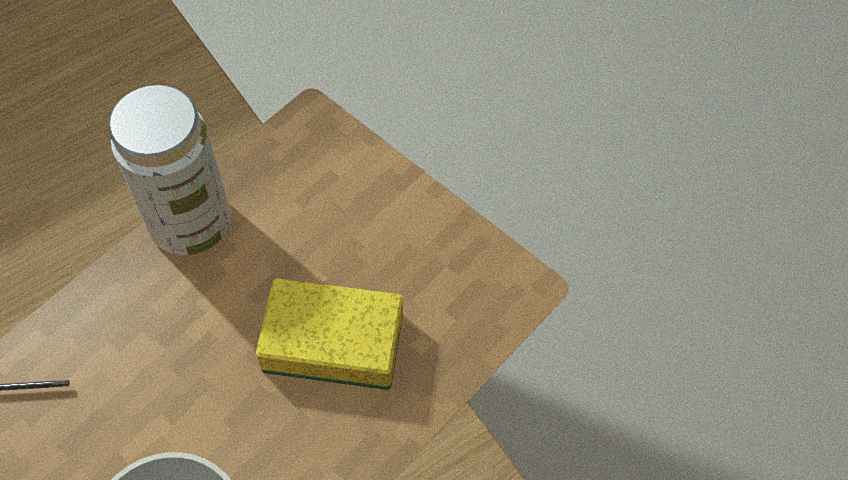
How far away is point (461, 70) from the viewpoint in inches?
72.87

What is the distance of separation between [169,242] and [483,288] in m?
0.232

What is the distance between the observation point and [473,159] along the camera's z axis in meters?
1.758

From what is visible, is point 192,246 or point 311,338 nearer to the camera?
point 311,338

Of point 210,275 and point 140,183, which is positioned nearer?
point 140,183

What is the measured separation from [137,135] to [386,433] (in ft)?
0.851

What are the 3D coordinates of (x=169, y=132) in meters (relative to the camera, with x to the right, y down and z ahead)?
(-0.164, -0.069, 0.666)

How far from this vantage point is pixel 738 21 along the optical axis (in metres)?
1.916

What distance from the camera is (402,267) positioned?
2.533 ft

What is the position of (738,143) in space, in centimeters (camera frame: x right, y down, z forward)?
(54.3, -16.7, 178.2)

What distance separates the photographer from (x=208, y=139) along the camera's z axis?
2.287 ft

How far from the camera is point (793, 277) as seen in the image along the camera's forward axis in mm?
1656

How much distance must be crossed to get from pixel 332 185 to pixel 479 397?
31.81 inches

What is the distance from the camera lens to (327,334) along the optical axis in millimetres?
709

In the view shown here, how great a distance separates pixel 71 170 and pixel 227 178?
123 mm

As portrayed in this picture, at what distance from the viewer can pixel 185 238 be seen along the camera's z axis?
747 mm

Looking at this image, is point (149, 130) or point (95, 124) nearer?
point (149, 130)
